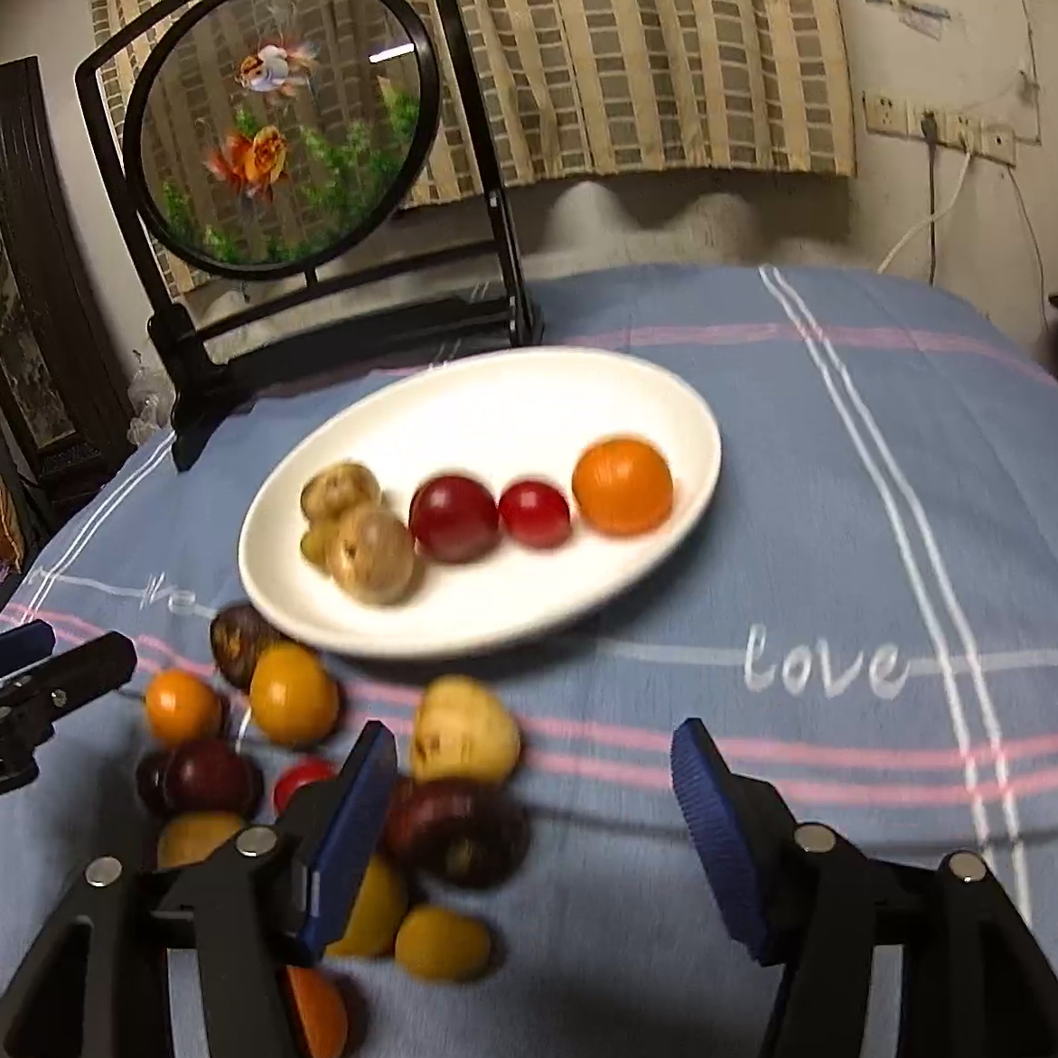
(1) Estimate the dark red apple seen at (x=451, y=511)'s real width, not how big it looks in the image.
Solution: 0.040m
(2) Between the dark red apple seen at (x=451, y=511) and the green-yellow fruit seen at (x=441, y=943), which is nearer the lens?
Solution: the green-yellow fruit
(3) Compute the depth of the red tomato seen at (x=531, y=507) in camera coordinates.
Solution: 0.241m
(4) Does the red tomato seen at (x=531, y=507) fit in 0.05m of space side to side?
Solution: yes
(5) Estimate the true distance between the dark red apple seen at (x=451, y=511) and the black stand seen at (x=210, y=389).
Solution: 0.412m
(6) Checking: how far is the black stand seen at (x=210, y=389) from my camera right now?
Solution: 0.469m
